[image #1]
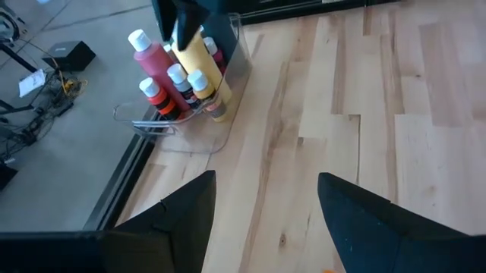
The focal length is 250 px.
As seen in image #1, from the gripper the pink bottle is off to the left.
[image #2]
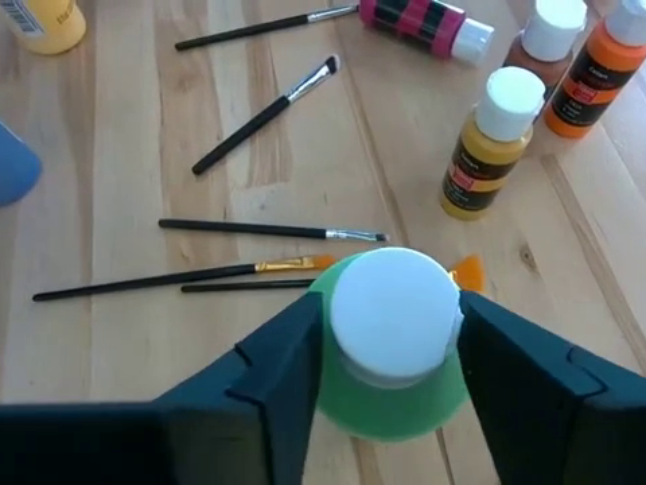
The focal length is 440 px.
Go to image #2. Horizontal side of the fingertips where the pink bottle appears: right
